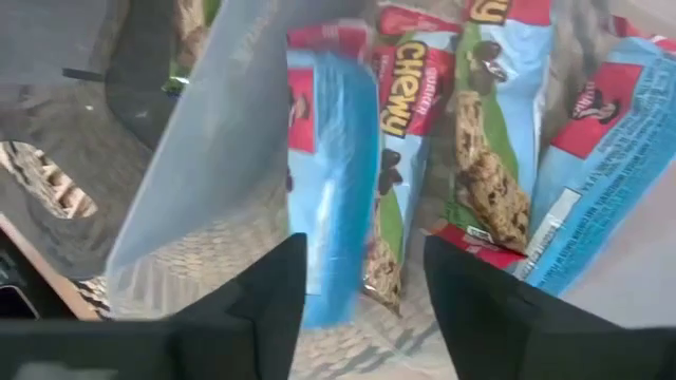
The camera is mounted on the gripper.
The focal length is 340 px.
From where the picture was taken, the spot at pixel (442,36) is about 0.118 metres away.
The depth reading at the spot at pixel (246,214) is 0.186 metres.
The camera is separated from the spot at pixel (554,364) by 0.051 metres.
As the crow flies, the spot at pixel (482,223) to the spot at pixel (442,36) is 0.066 metres.
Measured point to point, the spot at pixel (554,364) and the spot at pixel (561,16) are 0.132 metres apart.
